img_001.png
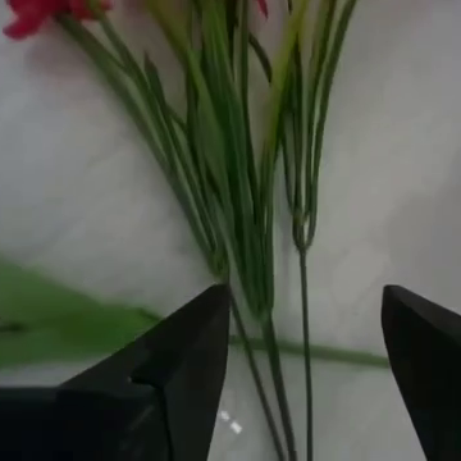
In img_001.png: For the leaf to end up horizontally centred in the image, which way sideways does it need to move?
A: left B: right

B

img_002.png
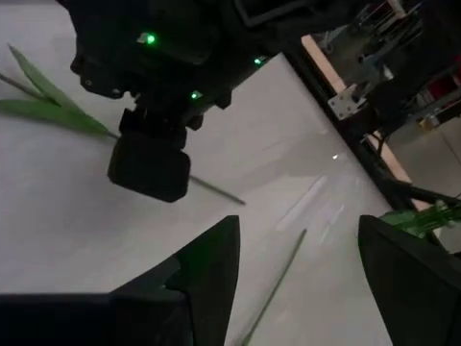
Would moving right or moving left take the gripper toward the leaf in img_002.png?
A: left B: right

A

